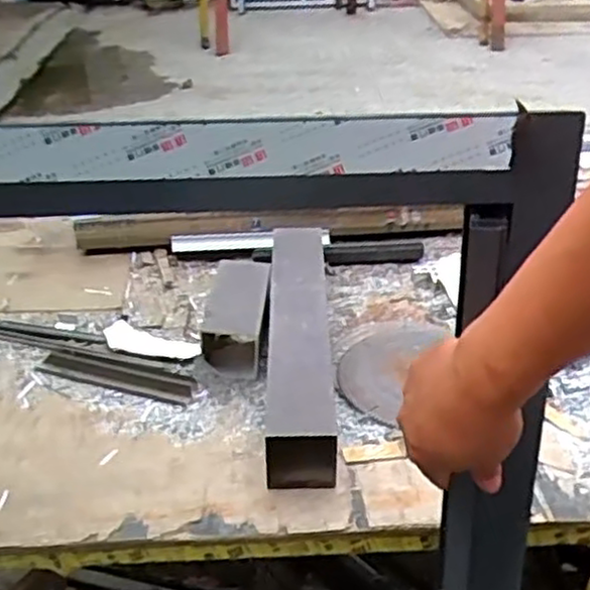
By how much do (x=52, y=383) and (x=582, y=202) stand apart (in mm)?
812

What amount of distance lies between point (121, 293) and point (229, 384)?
0.32 metres

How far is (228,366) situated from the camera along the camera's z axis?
1.08 metres

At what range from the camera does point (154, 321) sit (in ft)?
3.84

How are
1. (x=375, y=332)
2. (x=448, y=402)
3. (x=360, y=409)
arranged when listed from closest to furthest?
1. (x=448, y=402)
2. (x=360, y=409)
3. (x=375, y=332)

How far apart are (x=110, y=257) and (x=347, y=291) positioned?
0.43 metres

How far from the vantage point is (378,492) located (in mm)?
841

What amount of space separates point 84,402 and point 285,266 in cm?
36.0

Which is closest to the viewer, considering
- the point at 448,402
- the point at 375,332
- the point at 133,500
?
the point at 448,402

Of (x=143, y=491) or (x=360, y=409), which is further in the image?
(x=360, y=409)

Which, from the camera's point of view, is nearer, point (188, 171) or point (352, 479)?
point (188, 171)

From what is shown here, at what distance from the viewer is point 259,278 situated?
1138 mm

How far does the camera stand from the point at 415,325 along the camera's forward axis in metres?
1.17

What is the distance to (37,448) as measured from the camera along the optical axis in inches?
36.51

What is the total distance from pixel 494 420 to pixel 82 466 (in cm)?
56.4

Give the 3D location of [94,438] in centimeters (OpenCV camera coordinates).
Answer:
(-25.3, 18.1, 94.3)

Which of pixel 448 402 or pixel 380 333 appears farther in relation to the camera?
pixel 380 333

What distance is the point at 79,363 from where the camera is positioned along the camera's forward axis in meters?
1.08

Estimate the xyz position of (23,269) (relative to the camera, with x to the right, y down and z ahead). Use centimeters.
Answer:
(-48.5, -4.5, 135.2)

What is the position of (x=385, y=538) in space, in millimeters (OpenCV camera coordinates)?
(98, 261, 793)

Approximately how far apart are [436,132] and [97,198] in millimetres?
260

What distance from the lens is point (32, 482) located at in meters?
0.87

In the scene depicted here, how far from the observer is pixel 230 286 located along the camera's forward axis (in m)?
1.13
